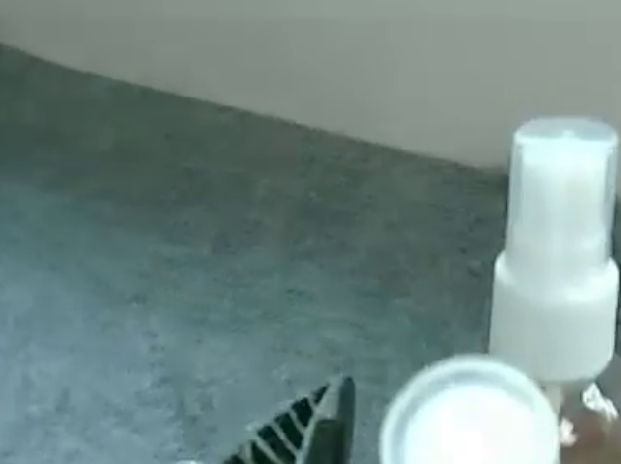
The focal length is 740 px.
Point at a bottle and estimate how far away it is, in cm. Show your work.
Pixel: (554, 316)
Edge pixels: (495, 355), (613, 345)
Apparent span = sqrt((613 - 495)^2 + (355 - 345)^2) = 118 px
Physical span: about 2.2 cm
Depth = focal length * physical span / apparent span = 740 * 2.2 / 118 = 13.8 cm
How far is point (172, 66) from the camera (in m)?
0.474
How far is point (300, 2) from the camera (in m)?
0.396
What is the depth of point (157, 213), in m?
0.376
